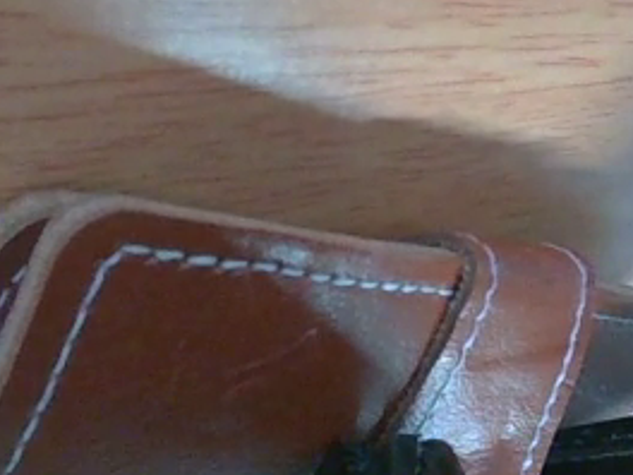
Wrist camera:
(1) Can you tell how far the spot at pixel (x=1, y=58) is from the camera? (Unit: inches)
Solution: 2.7 inches
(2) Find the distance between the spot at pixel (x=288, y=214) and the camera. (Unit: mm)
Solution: 94 millimetres
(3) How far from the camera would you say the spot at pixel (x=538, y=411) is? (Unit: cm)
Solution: 10.3 centimetres
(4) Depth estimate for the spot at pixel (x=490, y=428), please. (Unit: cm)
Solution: 10.1 centimetres
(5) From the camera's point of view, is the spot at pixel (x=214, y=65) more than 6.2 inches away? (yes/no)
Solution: no
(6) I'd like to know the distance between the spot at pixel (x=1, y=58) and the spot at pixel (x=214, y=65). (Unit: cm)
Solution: 1.7 centimetres
